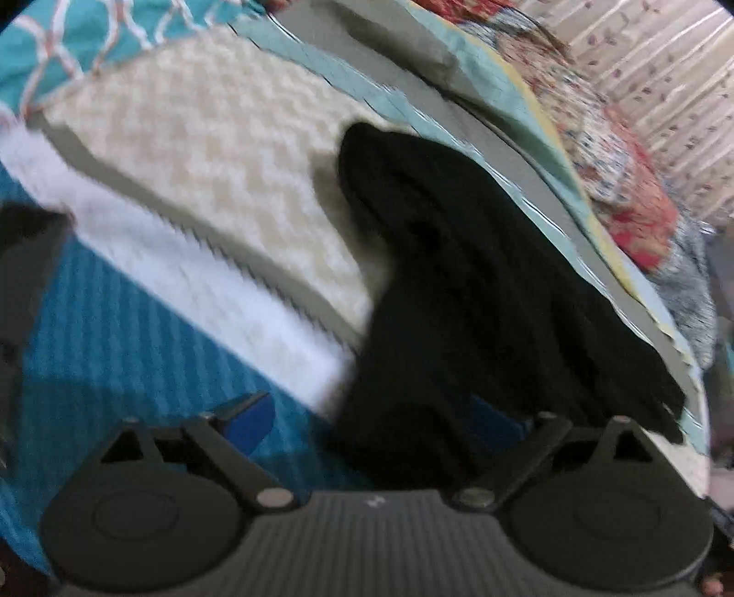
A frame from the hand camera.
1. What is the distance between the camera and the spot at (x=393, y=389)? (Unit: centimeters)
18.7 cm
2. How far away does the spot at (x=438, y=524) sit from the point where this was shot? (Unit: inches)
2.1 in
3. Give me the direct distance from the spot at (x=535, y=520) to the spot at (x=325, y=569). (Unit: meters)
0.038 m
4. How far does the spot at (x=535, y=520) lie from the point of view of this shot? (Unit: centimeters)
5.0 cm
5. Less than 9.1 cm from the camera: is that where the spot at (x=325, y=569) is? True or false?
true
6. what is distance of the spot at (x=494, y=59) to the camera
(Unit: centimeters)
45.9 cm
